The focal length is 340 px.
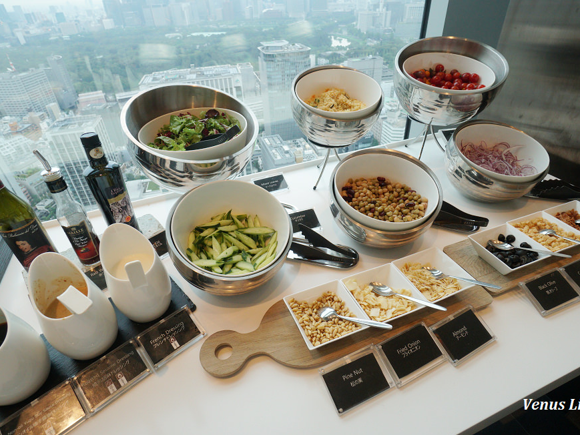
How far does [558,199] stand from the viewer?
131 cm

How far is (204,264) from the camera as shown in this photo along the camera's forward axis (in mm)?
841

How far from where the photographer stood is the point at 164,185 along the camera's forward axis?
1.01 metres

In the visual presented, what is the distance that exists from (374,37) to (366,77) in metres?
0.58

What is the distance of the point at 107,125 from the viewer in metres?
1.30

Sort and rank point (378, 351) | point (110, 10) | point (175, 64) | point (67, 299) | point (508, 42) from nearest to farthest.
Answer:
1. point (67, 299)
2. point (378, 351)
3. point (110, 10)
4. point (175, 64)
5. point (508, 42)

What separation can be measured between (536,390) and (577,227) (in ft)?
2.06

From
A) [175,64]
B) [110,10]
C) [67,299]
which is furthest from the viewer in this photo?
[175,64]

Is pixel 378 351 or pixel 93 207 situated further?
pixel 93 207

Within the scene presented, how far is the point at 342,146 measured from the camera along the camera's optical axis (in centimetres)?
124

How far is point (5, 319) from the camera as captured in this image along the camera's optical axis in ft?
2.24

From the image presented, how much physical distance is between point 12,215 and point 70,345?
41cm

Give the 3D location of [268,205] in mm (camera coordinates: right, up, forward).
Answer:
(-63, 36, 1002)

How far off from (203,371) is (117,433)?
0.20 metres

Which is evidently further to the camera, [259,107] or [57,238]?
[259,107]

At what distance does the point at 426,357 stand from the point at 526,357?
26cm

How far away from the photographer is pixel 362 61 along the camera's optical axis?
5.49 ft

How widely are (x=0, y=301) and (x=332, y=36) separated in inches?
63.5

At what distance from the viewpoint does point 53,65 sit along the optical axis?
43.7 inches

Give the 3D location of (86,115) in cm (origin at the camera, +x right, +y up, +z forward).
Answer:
(-76, 38, 125)

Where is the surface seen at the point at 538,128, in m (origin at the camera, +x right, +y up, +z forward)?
(1.12, 0.40, 1.55)

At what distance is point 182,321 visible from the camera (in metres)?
0.85
